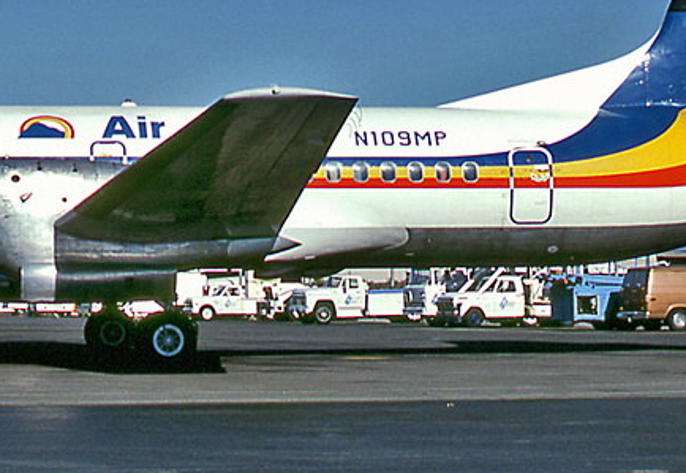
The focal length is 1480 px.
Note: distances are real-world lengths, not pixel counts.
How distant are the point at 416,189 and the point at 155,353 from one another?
5.99 m

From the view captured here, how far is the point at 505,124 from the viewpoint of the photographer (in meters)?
27.3

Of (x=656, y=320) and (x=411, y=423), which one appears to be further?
(x=656, y=320)

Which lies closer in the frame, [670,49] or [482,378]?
[482,378]

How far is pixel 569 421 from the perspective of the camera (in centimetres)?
1489

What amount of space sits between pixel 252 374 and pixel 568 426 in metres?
8.67

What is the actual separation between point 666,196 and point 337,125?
8969 millimetres

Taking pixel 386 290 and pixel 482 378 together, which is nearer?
pixel 482 378

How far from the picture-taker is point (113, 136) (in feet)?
83.6

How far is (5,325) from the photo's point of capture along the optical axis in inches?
2029

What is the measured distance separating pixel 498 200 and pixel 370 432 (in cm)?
1344

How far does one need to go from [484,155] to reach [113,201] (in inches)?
307

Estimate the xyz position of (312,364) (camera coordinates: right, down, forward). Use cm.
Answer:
(-53, 214, 2502)

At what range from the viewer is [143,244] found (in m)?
22.9

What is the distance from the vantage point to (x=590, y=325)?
54.3 m

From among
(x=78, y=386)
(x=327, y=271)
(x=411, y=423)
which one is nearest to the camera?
(x=411, y=423)

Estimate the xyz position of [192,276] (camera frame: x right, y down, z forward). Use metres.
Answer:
(-6.07, 1.60, 59.45)

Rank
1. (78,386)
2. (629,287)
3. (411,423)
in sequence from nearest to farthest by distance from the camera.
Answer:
(411,423) < (78,386) < (629,287)

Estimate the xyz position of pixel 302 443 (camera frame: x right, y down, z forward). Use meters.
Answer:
(-0.35, 1.76, 12.77)

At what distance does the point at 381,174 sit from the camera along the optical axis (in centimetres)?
2612

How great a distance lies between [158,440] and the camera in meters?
12.9

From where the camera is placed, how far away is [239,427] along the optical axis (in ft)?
46.4

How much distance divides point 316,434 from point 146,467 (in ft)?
9.30
